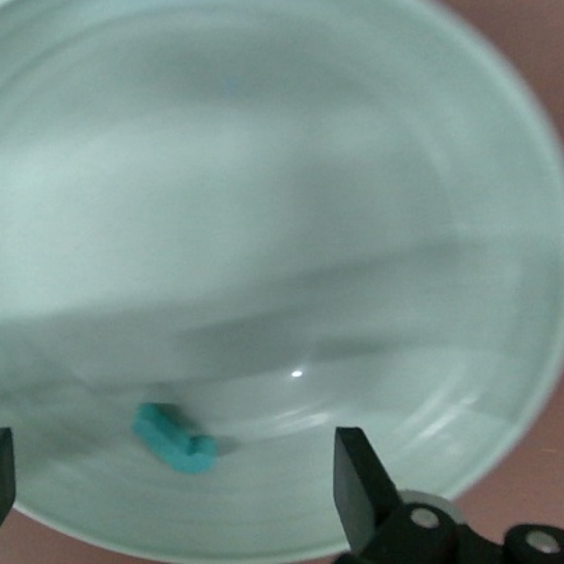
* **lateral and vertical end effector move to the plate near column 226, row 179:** Right by 1.5 centimeters; up by 7.8 centimeters.
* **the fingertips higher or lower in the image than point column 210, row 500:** Higher.
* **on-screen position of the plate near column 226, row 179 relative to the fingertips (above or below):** Above.
